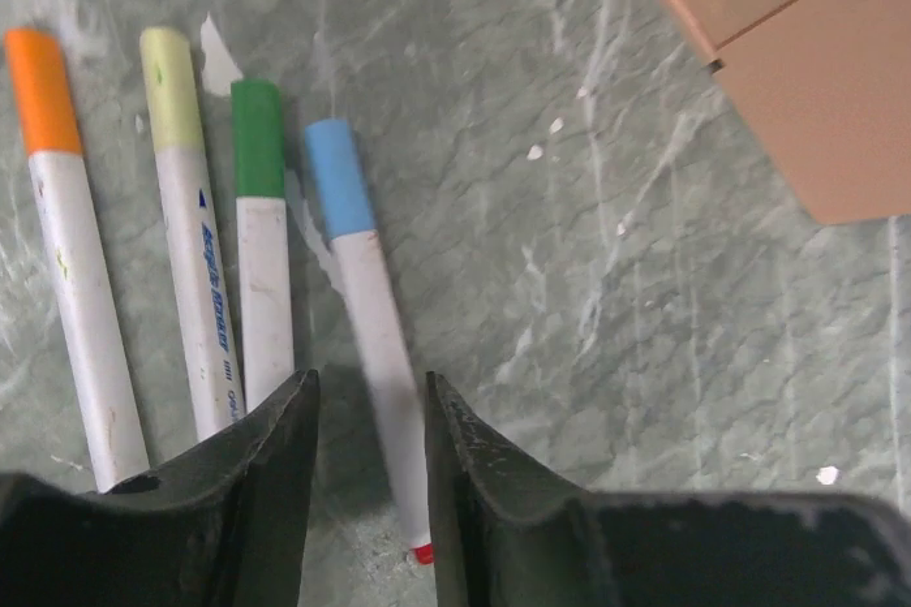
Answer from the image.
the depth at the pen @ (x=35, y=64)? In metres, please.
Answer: 0.137 m
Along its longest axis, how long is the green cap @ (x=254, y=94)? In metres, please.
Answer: 0.030 m
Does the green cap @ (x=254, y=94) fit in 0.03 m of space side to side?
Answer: Yes
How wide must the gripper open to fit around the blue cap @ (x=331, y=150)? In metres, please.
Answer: 0.012 m
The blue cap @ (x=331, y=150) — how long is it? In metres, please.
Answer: 0.031 m
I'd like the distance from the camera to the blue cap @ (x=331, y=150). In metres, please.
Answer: 0.149 m
